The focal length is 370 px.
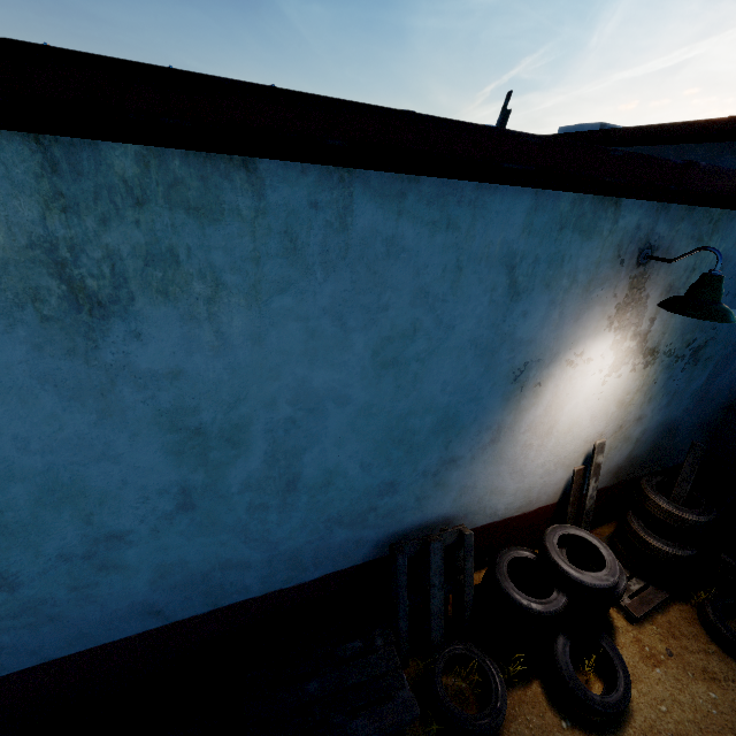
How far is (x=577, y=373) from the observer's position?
3316 millimetres

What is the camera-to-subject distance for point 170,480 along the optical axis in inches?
88.7

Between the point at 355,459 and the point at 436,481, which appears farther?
the point at 436,481

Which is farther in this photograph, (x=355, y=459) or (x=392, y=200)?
(x=355, y=459)

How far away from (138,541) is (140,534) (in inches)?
2.3

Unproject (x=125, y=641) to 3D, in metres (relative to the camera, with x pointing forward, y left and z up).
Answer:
(2.71, 1.78, -2.01)

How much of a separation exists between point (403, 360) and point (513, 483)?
2.13m

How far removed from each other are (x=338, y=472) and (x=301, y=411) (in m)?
0.65

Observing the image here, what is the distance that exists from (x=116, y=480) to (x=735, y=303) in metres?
5.65

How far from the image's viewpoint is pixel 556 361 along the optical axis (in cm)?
313

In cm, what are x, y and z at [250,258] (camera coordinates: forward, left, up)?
(186, 60, 55)

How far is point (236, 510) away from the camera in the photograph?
2.55m

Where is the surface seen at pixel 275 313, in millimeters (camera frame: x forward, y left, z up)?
(2033, 511, 302)

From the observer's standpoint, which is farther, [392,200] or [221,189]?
[392,200]

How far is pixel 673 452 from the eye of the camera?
4875 millimetres

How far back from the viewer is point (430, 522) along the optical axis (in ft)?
11.5

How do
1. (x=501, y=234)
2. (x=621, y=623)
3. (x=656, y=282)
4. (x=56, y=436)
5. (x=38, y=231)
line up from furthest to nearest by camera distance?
(x=621, y=623) → (x=656, y=282) → (x=501, y=234) → (x=56, y=436) → (x=38, y=231)

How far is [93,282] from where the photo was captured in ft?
5.44

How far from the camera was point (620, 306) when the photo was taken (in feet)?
10.2

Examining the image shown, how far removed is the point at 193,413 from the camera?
2115 millimetres

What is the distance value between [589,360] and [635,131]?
4.68 m

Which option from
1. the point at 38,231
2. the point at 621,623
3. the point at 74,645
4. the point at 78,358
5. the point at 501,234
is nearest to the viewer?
the point at 38,231

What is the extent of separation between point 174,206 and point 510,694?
4534 millimetres
